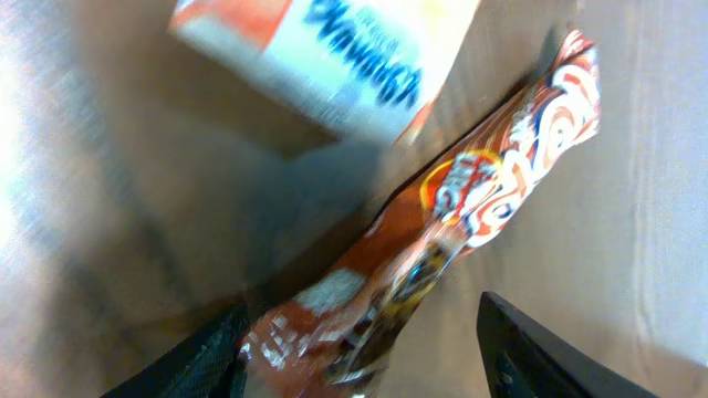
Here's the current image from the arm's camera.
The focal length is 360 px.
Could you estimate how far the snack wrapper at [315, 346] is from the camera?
That's 3.4 inches.

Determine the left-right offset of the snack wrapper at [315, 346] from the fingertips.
Something like 0.3 inches to the left.

